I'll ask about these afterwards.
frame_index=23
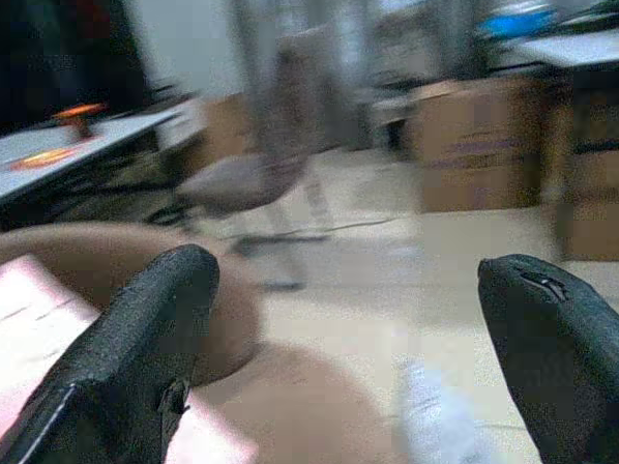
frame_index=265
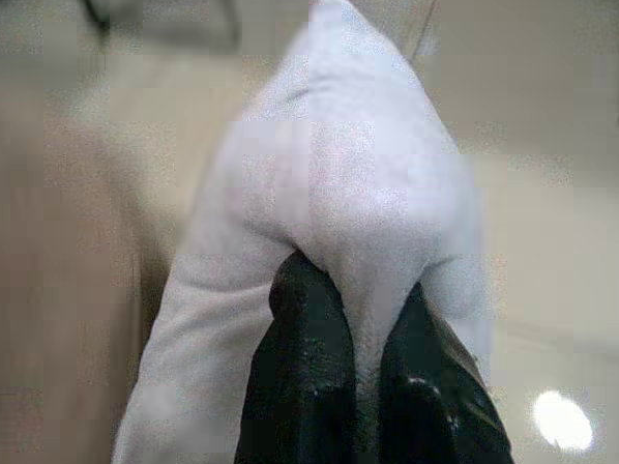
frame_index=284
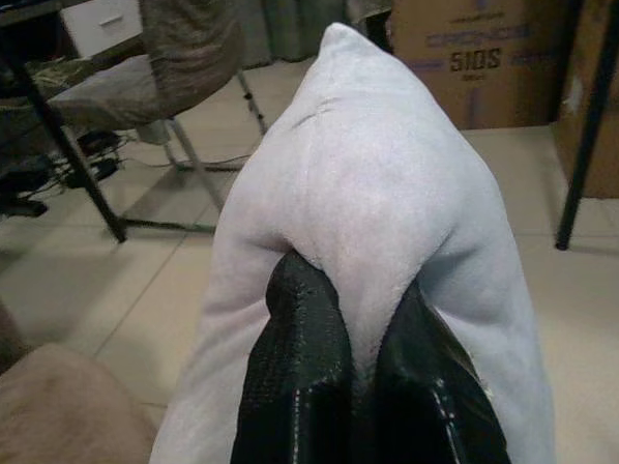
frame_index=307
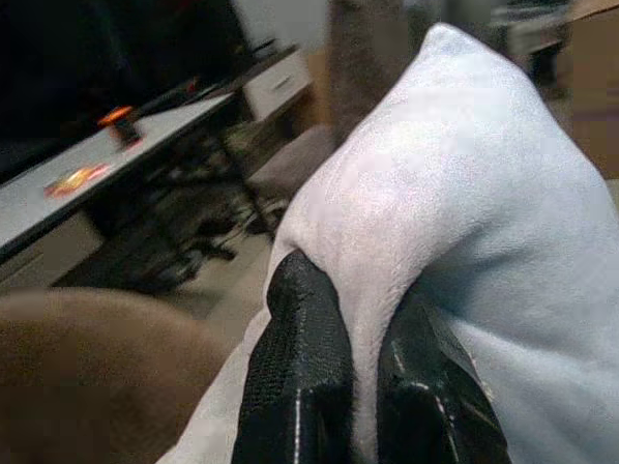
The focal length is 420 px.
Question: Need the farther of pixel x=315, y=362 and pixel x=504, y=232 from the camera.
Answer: Pixel x=504, y=232 is more distant.

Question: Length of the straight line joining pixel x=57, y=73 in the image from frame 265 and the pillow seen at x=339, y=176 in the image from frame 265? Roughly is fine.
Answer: Roughly 109 centimetres in a straight line.

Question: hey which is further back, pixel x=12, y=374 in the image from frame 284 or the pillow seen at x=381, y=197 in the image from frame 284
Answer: Pixel x=12, y=374 in the image from frame 284 is the farther one.

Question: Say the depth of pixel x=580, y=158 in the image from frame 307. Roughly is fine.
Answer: Estimated at 11 centimetres.

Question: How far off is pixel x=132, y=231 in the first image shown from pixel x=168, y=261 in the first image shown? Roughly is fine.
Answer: Approximately 70 centimetres.

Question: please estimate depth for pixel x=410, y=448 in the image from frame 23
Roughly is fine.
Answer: About 59 centimetres.

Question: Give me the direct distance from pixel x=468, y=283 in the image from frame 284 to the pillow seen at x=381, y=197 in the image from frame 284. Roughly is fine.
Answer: That's roughly 4 centimetres.

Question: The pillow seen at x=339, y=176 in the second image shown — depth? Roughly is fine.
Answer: 8 centimetres or so.

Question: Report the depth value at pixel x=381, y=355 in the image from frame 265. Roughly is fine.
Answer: Somewhere near 6 centimetres.

